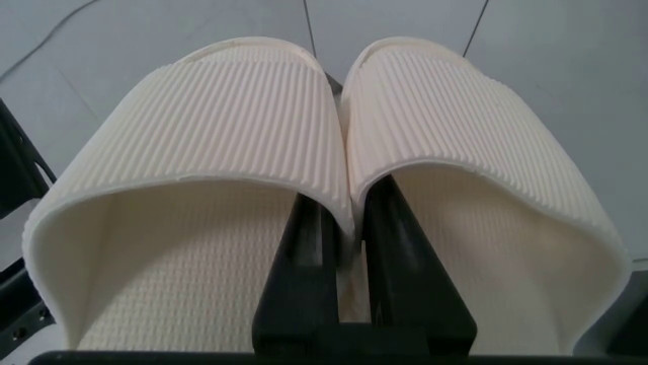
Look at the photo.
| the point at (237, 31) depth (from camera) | 0.828 metres |
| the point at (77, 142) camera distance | 0.838 metres |
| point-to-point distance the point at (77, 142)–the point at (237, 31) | 0.495 metres |
